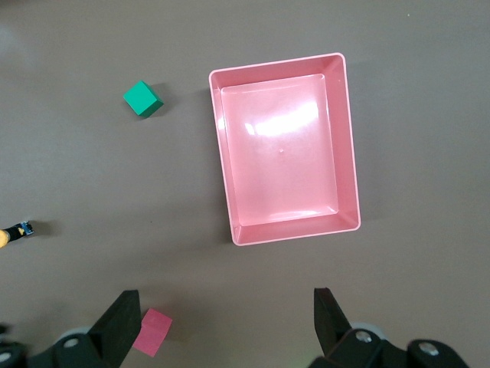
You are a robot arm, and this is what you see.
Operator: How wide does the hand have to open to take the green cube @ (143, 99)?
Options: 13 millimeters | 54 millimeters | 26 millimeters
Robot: 54 millimeters
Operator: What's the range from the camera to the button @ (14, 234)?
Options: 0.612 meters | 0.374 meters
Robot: 0.612 meters
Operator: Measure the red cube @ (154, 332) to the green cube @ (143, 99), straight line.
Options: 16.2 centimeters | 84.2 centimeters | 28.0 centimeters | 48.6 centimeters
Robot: 48.6 centimeters
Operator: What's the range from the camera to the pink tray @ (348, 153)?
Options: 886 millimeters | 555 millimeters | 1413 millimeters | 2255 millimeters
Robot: 555 millimeters
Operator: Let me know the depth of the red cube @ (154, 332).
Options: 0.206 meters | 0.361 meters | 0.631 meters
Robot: 0.631 meters
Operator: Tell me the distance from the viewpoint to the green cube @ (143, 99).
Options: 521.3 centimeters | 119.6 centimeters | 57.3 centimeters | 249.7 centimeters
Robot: 57.3 centimeters
